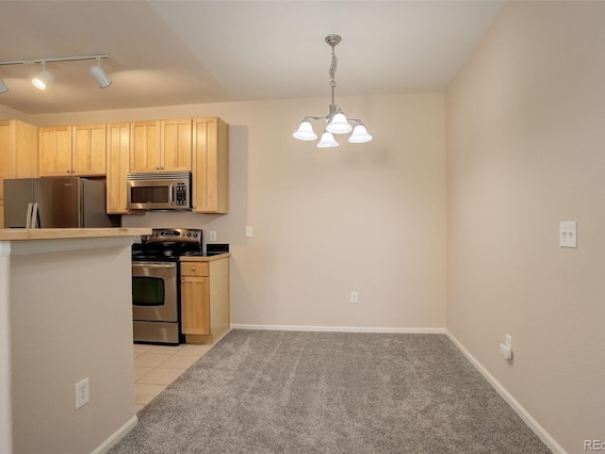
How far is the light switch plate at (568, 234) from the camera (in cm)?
147.5
